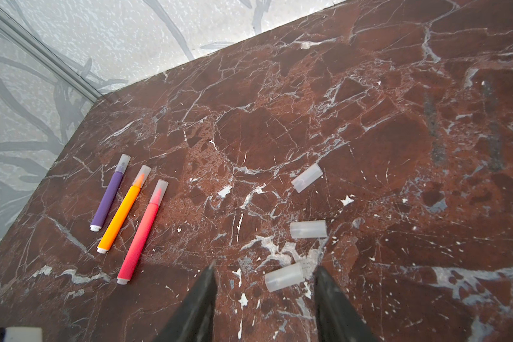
Measured from the fingertips, the purple pen at (x=116, y=180) is 15.7 inches away.
The lateral shift required before the jaws line up with the translucent pen cap at (x=145, y=169) is 8.1 inches to the left.
With respect to the fingers, the orange pen at (x=114, y=227) is located on the left.
In the pointing direction, the distance still to close between the jaws and the orange pen at (x=114, y=227) is 7.0 inches.
Counting only the direction the gripper points, the pink pen at (x=133, y=255) is ahead of the jaw tips by 5.3 inches.
Taken left-right from the claw, the pink pen at (x=133, y=255) is located 6.8 inches to the left.
